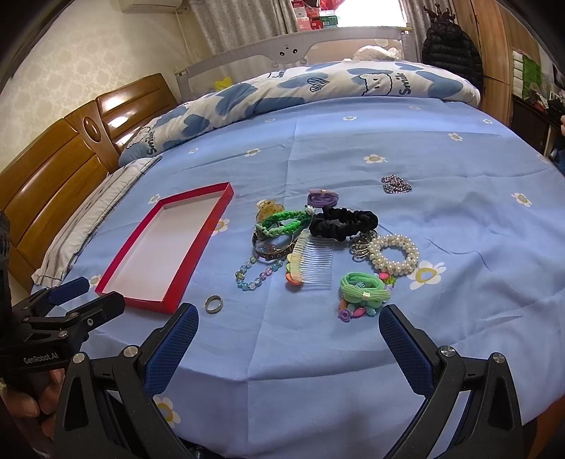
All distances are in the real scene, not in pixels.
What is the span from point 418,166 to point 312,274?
0.32 m

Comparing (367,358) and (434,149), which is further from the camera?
(434,149)

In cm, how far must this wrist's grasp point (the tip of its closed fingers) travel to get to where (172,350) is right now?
7.3

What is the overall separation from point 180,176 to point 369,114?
2.159ft

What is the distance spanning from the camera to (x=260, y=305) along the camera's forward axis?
0.23 m

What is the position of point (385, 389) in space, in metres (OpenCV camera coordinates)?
(0.081, 0.121, 0.135)

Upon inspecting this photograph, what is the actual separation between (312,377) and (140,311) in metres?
0.26

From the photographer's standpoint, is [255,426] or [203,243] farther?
[203,243]

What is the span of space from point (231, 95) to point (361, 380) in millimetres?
1115

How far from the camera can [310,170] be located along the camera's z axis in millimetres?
421

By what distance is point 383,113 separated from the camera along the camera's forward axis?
60.8 cm

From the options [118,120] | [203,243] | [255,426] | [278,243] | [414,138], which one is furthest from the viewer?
[118,120]

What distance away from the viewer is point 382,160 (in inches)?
15.61

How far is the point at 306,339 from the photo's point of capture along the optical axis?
0.624 feet

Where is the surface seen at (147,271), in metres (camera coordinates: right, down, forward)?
(-0.246, 0.050, 0.323)

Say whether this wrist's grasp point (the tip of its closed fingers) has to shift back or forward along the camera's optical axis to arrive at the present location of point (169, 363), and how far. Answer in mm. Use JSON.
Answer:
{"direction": "back", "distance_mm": 57}

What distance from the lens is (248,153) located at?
1.882 ft

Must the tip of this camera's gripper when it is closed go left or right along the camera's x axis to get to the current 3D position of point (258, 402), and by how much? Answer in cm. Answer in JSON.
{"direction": "left", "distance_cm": 2.6}

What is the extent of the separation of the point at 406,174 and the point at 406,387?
0.35 metres

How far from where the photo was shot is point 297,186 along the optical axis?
394 millimetres

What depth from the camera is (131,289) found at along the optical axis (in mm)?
298

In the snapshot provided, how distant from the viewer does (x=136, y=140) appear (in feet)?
2.89

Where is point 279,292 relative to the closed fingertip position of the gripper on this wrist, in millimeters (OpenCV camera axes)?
(-10, 20, 111)

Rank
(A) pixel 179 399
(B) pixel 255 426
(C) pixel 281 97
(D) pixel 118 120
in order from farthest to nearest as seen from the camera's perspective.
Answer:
(D) pixel 118 120 → (C) pixel 281 97 → (A) pixel 179 399 → (B) pixel 255 426

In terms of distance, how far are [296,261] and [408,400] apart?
0.20 meters

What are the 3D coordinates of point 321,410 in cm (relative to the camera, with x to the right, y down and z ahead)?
(2.8, 13.7, 13.7)

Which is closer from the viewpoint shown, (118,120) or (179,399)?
(179,399)
